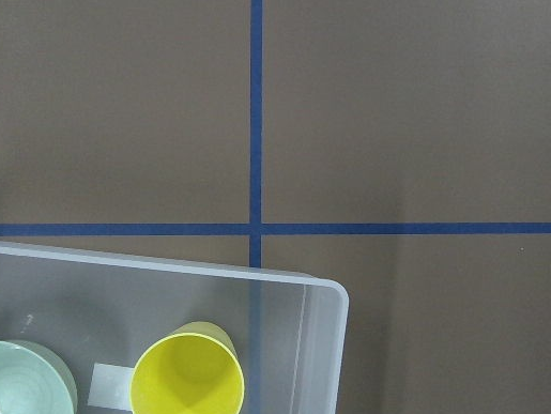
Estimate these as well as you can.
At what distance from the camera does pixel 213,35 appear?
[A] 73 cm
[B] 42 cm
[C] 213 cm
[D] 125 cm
[B]
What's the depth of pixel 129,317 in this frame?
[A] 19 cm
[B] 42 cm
[B]
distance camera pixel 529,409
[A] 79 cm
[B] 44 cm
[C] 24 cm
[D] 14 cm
[B]
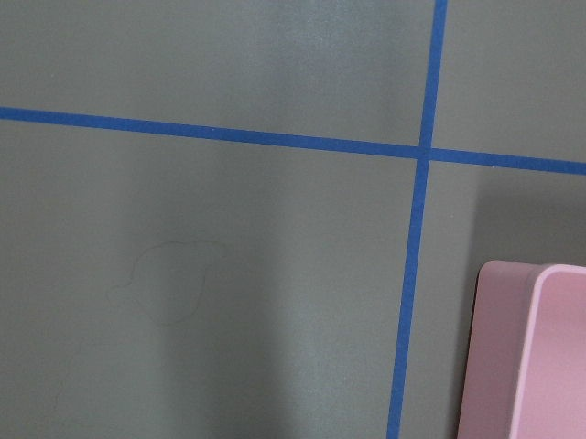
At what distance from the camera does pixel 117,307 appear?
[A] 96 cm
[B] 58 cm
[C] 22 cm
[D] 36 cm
[D]
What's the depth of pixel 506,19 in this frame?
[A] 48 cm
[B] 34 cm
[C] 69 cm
[B]
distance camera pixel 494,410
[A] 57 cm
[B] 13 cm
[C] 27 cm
[C]
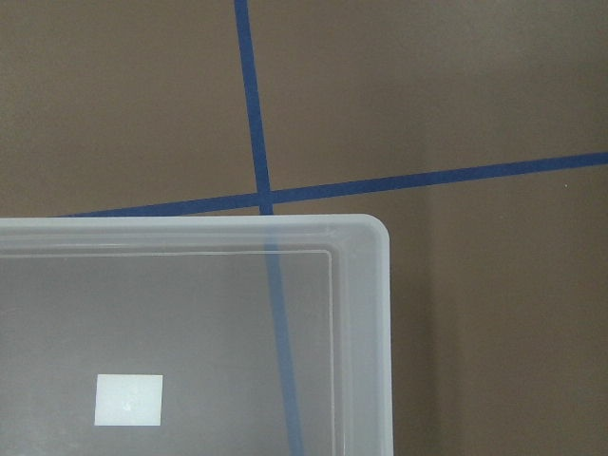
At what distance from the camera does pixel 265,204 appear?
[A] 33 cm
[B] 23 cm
[A]
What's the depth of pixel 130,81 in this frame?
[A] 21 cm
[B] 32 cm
[B]
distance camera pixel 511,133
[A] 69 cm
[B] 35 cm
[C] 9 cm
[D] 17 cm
[B]
